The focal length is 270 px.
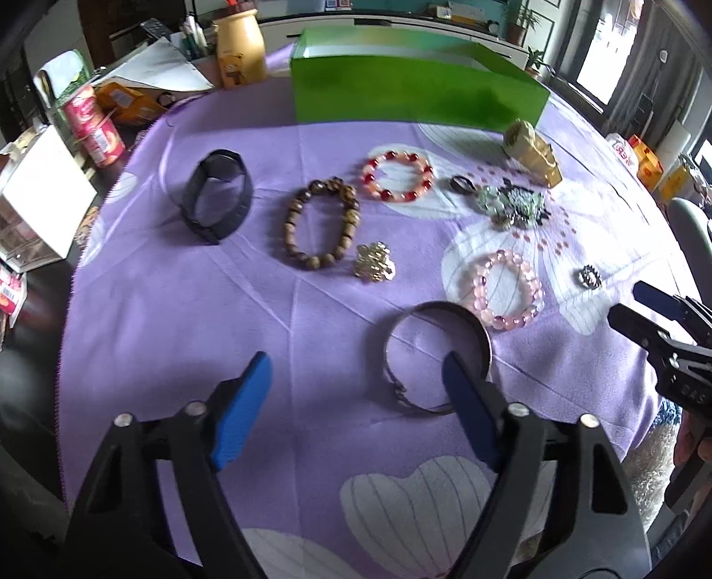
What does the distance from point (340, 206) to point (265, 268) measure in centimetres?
6.6

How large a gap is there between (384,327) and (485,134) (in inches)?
9.73

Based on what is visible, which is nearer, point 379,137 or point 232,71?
point 379,137

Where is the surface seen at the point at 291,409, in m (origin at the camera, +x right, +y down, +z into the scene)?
(-0.032, 0.063, 0.122)

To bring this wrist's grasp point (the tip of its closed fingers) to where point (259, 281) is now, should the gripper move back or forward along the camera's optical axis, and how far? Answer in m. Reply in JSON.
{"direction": "forward", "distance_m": 0.023}

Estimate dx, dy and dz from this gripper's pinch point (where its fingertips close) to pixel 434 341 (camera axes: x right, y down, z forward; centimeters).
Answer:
(4.2, -0.3, 1.0)

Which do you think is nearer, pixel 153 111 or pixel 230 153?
pixel 230 153

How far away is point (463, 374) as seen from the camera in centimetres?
9.0

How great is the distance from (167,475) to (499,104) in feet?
1.340

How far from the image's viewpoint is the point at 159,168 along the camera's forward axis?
20.8 cm

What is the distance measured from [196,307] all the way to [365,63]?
0.232 metres

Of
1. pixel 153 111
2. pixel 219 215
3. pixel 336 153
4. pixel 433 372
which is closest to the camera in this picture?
pixel 433 372

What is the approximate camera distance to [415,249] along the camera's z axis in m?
0.168

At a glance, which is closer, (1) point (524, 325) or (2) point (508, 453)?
(2) point (508, 453)

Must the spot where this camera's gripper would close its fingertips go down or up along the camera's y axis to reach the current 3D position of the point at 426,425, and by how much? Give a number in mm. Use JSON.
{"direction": "down", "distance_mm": 36}

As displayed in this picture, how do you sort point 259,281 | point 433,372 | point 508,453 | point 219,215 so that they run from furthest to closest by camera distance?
1. point 219,215
2. point 259,281
3. point 433,372
4. point 508,453

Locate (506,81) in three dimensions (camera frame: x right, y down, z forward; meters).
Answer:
(0.150, -0.200, 0.186)

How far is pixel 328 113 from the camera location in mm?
227

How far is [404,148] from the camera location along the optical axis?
21.9 centimetres

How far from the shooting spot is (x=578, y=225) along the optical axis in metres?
0.188

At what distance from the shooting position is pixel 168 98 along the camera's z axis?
266 mm

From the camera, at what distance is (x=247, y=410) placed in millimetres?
83

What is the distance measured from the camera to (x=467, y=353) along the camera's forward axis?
0.138 m

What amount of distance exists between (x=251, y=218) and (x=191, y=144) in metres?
0.152

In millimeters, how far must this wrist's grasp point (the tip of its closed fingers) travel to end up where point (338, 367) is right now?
12

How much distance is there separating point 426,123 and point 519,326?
218 millimetres

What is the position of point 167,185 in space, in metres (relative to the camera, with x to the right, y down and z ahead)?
(-0.172, -0.089, 0.195)
